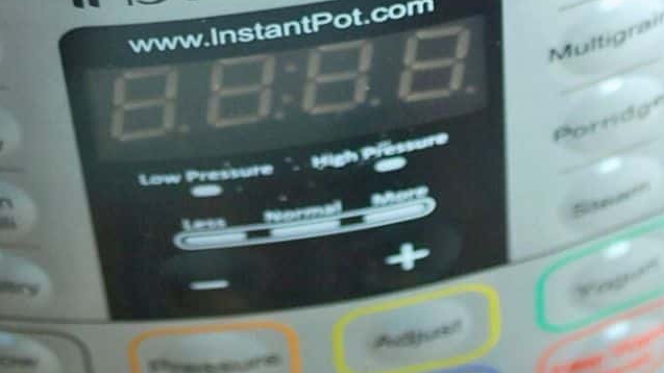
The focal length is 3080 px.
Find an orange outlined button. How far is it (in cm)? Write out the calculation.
Pixel: (216, 361)
Edge pixels: (131, 365), (300, 356)
Apparent size = sqrt((300 - 131)^2 + (365 - 356)^2) = 169 px
True size ≈ 3.2 cm
Distance = focal length * true size / apparent size = 3080 * 3.2 / 169 = 58.3 cm
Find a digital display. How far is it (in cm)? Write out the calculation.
Pixel: (287, 93)
Edge pixels: (92, 119), (483, 66)
Apparent size = sqrt((483 - 92)^2 + (119 - 66)^2) = 395 px
True size ≈ 6.9 cm
Distance = focal length * true size / apparent size = 3080 * 6.9 / 395 = 53.8 cm
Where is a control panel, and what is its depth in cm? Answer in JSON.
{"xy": [287, 184], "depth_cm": 55.7}
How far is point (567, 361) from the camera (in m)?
0.608
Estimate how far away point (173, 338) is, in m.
0.581
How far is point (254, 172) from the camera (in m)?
0.554
